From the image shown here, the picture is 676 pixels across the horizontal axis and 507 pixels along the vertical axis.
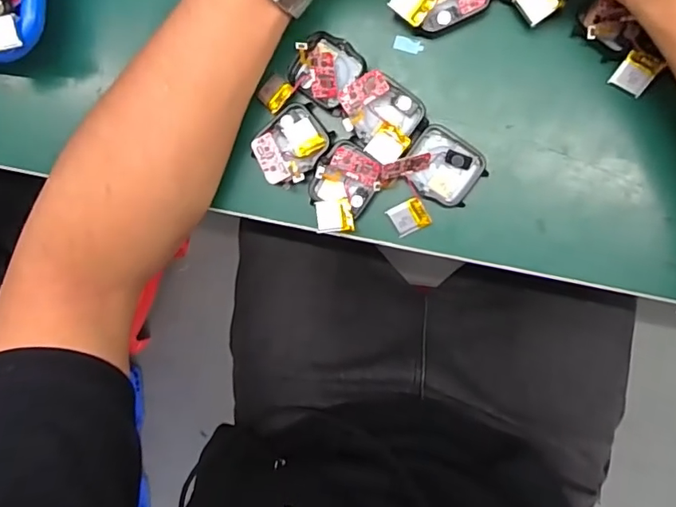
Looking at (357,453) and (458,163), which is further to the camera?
(357,453)

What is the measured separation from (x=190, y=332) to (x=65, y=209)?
0.920 metres

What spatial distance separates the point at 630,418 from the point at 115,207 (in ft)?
3.479

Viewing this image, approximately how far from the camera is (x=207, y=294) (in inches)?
45.49

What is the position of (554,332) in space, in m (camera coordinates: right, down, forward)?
(0.228, 0.083, 0.546)

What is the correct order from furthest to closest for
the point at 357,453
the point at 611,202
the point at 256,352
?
the point at 256,352 > the point at 357,453 > the point at 611,202

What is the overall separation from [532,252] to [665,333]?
0.823m

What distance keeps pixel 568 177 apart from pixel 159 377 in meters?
1.049

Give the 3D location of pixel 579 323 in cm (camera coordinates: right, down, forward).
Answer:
(25.0, 7.2, 53.7)

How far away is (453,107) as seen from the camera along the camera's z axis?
0.312 m

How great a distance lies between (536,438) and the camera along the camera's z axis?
485 millimetres

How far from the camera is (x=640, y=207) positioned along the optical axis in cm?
30.2

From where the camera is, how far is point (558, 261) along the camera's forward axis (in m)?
0.318

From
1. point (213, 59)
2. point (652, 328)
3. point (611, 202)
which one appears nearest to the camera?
point (213, 59)

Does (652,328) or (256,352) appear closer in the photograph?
(256,352)

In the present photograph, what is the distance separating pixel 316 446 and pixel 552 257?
0.296 meters

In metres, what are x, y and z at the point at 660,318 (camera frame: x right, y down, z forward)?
(0.604, 0.122, 0.971)

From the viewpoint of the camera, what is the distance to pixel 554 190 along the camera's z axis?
0.309 metres

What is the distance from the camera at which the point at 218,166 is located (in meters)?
0.316

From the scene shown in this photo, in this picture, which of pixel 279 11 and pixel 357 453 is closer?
pixel 279 11

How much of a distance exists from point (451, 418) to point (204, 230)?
0.754m

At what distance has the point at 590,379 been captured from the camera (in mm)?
528

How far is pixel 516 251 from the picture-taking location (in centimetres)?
31.9
